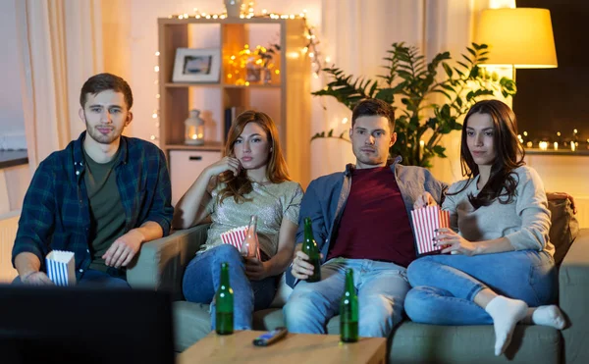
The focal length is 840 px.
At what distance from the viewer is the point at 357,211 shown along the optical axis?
123 inches

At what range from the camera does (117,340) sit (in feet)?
3.75

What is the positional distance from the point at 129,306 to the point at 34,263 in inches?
72.9

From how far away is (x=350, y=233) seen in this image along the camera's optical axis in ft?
10.1

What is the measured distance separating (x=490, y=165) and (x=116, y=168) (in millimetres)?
1369

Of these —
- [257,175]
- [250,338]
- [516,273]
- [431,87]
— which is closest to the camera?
[250,338]

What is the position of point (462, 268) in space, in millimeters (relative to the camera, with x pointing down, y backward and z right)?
(289, -2811, 562)

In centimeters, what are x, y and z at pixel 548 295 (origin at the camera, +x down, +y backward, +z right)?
(38, -278, 84)

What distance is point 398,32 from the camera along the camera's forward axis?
4879 millimetres

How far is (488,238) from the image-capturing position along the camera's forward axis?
2.94 metres

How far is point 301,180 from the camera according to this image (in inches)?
212

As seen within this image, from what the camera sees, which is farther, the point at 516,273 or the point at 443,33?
the point at 443,33

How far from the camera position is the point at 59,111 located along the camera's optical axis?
4.54 metres

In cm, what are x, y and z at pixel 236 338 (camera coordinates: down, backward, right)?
(43, -228, -16)

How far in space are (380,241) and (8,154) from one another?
2.60 meters

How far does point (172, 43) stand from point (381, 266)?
2.79m

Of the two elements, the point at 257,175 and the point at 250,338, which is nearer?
the point at 250,338

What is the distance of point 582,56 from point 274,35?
75.0 inches

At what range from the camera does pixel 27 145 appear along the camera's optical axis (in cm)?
437

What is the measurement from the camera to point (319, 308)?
2.76 metres

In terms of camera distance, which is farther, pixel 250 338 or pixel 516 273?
pixel 516 273

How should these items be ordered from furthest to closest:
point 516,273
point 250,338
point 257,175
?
point 257,175 > point 516,273 > point 250,338

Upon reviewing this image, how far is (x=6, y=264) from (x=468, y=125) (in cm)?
249
